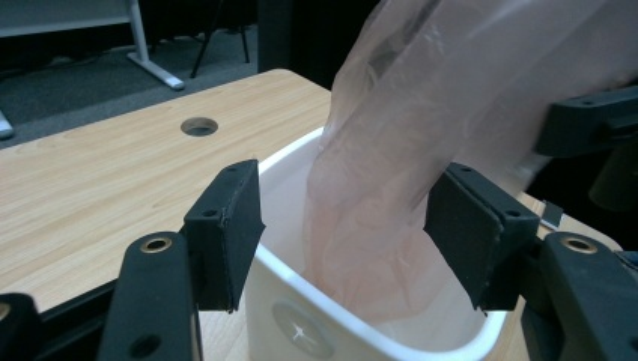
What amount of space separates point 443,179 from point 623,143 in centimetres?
10.5

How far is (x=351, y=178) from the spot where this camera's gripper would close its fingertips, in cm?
1.1

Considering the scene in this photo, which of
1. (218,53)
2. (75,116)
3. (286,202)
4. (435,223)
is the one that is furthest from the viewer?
(218,53)

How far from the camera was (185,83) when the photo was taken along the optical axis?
180.2 cm

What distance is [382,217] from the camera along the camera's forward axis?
12.3 cm

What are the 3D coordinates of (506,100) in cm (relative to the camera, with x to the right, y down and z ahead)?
(6.6, -2.8, 11.4)

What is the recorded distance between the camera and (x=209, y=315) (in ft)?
0.866

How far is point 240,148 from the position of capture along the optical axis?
1.419 feet

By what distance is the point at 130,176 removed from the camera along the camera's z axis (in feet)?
1.193

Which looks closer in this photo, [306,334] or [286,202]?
[306,334]

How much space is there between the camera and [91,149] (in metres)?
0.387

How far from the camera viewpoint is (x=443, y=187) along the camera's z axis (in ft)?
0.317

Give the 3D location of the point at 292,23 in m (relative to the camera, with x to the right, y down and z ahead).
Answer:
(-0.117, -0.693, 1.432)

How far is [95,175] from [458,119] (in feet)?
1.262

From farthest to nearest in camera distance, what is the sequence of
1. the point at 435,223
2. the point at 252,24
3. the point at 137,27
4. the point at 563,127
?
the point at 252,24 > the point at 137,27 > the point at 563,127 > the point at 435,223

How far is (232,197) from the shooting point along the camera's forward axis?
0.268ft

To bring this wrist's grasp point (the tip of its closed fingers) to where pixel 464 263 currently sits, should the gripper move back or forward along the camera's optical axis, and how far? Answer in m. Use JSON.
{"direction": "back", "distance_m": 0.027}

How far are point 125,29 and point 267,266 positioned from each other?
235.8cm

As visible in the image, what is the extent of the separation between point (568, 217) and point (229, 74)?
1.890 metres

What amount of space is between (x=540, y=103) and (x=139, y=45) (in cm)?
216.9

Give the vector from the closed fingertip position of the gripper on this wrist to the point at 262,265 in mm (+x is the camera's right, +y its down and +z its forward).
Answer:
(-31, 30, 13)

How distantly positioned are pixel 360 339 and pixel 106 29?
236.7 cm

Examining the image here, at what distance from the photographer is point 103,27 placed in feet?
6.138

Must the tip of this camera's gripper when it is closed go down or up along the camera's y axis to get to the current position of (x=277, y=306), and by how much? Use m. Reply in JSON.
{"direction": "down", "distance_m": 0.053}

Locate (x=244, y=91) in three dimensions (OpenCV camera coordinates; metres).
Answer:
(-0.126, -0.151, 0.550)

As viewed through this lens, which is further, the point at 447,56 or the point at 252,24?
the point at 252,24
